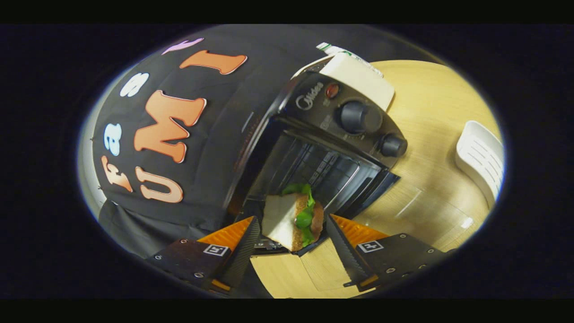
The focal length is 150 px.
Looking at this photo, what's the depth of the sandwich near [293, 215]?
20.4 cm
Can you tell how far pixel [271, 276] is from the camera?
36.9 cm
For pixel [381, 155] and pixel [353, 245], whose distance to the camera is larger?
Pixel [381, 155]
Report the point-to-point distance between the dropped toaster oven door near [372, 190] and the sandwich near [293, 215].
12.2 cm
